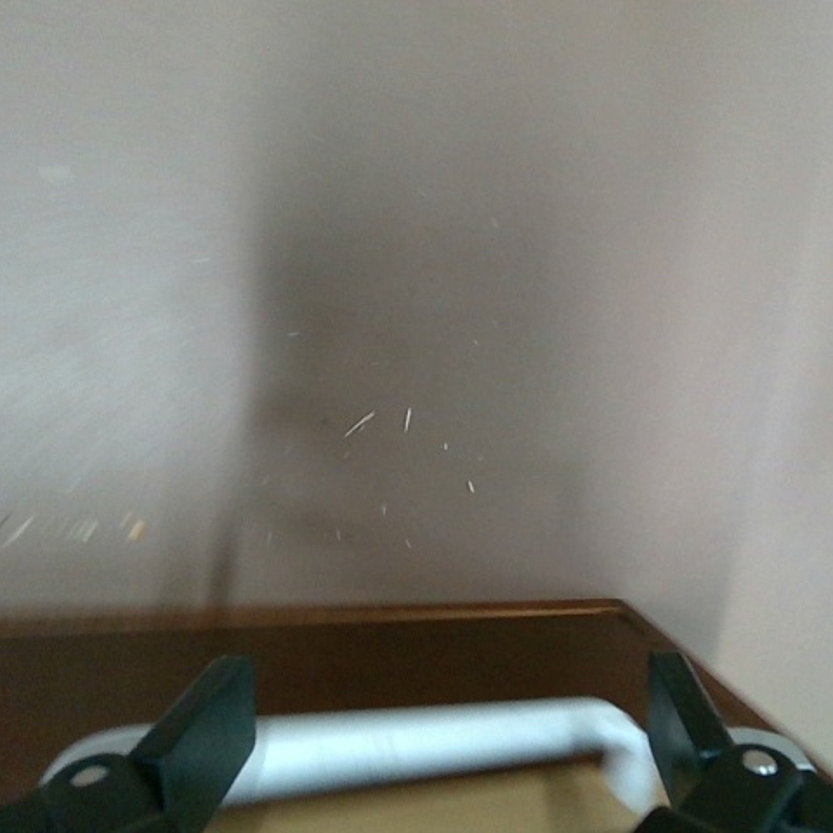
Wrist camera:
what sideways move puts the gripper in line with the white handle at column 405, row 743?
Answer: 1.6 cm to the left
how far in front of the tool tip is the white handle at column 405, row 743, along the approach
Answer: 2.4 cm
